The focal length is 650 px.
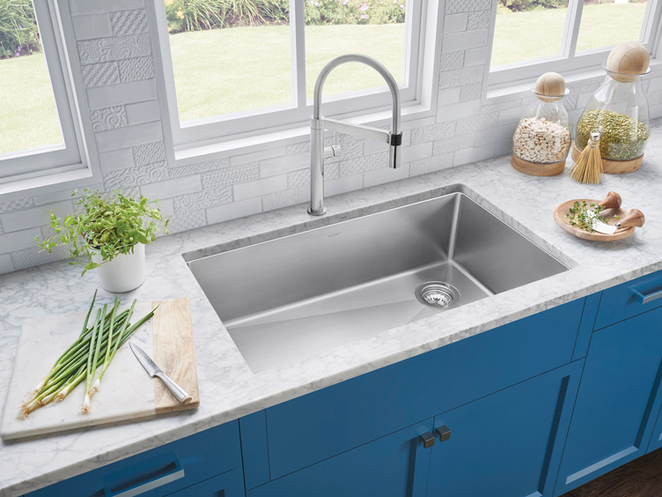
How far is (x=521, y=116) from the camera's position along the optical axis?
236 cm

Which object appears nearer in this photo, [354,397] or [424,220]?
[354,397]

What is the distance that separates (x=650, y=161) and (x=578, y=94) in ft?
1.23

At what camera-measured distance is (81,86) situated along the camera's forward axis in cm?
166

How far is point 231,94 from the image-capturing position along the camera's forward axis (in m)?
2.00

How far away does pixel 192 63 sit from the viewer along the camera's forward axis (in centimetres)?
190

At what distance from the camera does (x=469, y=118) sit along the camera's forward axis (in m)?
2.29

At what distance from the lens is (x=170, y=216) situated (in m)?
1.94

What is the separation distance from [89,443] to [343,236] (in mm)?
1059

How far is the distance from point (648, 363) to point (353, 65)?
1368 millimetres

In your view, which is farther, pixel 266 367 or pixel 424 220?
pixel 424 220

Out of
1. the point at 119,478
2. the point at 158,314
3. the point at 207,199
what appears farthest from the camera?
the point at 207,199

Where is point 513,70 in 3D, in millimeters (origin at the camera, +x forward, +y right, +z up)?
(2381, 671, 655)

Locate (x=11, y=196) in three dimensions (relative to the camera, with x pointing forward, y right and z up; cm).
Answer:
(170, -83, 13)

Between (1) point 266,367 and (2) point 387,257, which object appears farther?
(2) point 387,257

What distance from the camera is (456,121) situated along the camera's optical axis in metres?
2.27

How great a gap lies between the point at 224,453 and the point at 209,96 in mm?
1065

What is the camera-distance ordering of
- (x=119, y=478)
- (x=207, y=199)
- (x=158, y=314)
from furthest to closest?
(x=207, y=199) → (x=158, y=314) → (x=119, y=478)

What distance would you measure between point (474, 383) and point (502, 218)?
596 millimetres

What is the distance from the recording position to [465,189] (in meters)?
2.22

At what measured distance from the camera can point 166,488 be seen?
1.37 metres

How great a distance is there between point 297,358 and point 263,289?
263 millimetres

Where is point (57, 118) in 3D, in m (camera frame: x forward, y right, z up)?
(1.76, -0.73, 0.35)
